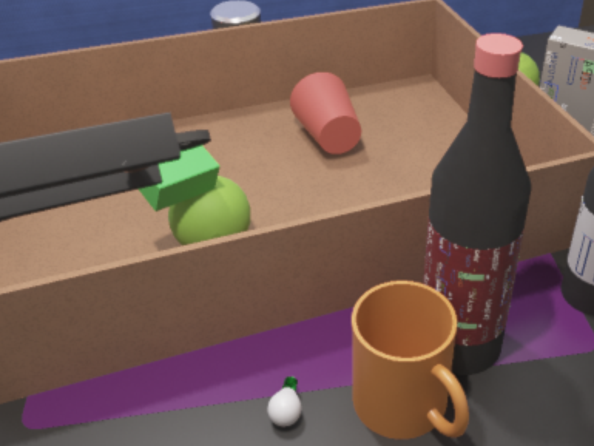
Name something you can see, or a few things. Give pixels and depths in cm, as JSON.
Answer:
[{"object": "bottle", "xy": [480, 210], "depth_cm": 49.5}, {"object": "cup", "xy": [326, 111], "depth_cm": 83.2}, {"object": "block", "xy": [184, 179], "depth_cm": 65.7}]

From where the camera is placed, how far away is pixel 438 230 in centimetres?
53.2

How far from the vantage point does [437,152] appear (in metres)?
0.867

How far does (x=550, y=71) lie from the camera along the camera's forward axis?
744 mm

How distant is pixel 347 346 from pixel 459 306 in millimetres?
129

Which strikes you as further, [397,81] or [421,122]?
[397,81]

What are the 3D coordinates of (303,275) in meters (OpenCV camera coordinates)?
(0.006, 0.047, 0.638)

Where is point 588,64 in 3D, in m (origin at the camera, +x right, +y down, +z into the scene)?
(0.311, -0.169, 0.714)

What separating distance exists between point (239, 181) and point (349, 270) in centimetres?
24.2

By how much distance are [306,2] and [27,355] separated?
0.771 meters

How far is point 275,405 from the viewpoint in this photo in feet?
1.900

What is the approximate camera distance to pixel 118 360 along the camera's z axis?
2.097 feet

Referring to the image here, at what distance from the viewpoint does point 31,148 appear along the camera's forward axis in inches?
8.00

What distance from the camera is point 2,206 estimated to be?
0.259 metres

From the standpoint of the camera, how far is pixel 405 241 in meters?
0.649

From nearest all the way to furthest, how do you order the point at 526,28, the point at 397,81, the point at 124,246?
the point at 124,246 < the point at 397,81 < the point at 526,28

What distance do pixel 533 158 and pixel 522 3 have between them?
1.977ft
